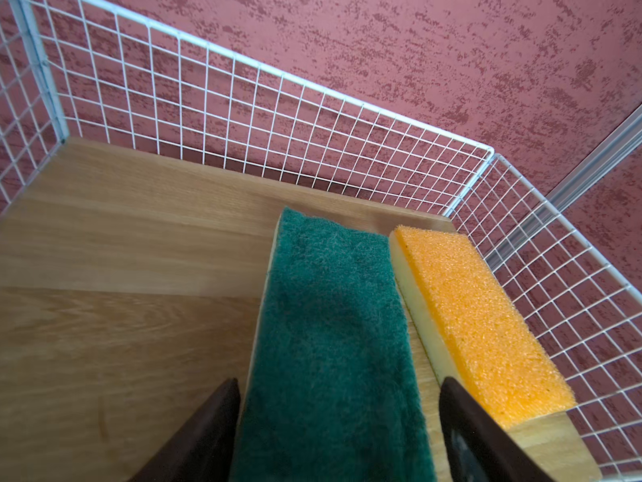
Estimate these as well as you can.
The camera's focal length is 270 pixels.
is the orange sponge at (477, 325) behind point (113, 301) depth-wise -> Yes.
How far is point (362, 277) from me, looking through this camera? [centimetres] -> 13.6 centimetres.
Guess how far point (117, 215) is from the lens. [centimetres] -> 14.2 centimetres.
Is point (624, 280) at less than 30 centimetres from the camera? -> Yes.
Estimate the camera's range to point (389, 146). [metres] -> 0.369 metres.
